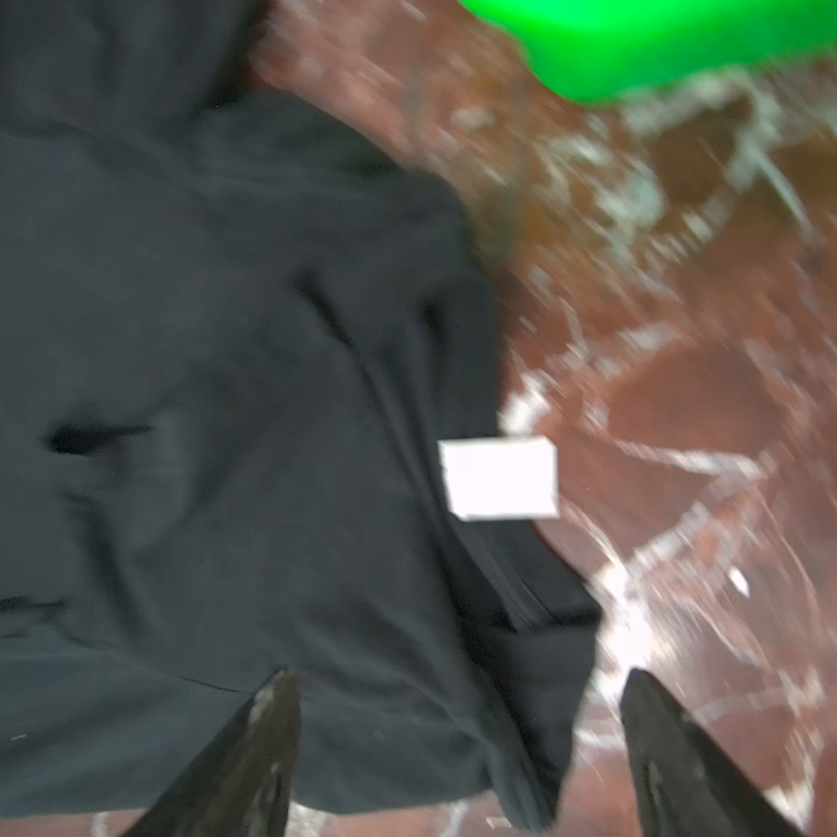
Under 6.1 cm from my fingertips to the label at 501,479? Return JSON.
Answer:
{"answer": false}
